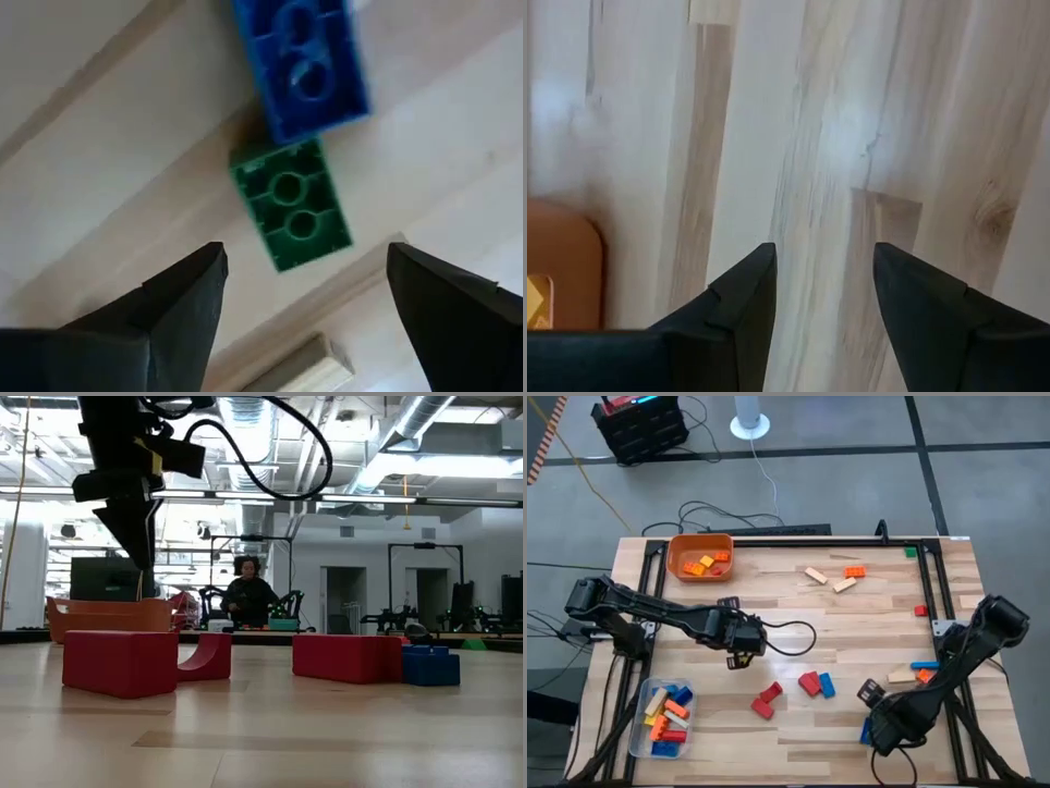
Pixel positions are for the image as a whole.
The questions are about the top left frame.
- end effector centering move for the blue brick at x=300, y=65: Left by 0.4 centimetres and up by 5.6 centimetres.
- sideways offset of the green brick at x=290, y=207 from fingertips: Left by 0.6 centimetres.
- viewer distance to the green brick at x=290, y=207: 12.5 centimetres.
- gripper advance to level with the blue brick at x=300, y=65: 1.6 centimetres.
